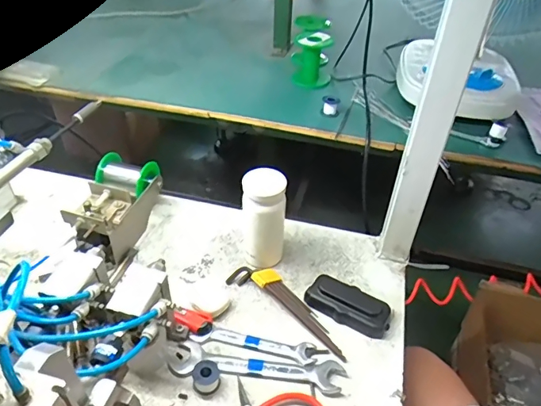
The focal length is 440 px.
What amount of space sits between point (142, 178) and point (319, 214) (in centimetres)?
95.3

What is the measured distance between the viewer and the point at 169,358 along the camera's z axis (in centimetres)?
51.1

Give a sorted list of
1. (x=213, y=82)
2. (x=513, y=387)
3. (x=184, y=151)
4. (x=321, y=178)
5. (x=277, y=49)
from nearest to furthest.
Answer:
(x=213, y=82), (x=277, y=49), (x=513, y=387), (x=321, y=178), (x=184, y=151)

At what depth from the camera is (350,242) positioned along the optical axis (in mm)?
667

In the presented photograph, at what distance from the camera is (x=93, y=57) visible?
2.575ft

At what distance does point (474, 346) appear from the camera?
102.5 cm

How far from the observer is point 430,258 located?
4.364 feet

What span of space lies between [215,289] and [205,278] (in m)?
0.024

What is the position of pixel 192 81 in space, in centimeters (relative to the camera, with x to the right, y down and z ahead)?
(-13.7, -21.3, 77.6)

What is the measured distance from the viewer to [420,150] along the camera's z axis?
20.83 inches

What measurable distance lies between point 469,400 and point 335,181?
0.780 m

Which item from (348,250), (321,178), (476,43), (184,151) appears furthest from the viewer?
(184,151)

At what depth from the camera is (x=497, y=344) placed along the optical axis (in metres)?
1.085

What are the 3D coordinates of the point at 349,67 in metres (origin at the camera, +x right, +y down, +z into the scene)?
(0.138, -0.238, 0.776)

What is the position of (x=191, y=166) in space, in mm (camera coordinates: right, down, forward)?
(-340, -159, 1910)

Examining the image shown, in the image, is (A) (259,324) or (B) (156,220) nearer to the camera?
(A) (259,324)

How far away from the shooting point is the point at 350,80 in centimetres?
77.1

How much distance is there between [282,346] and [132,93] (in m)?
0.482

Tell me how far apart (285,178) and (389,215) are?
168mm

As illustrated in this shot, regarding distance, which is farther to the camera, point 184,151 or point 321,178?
point 184,151

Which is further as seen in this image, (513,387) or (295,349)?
(513,387)

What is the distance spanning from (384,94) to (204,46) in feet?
1.180

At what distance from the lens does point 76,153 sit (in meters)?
1.910
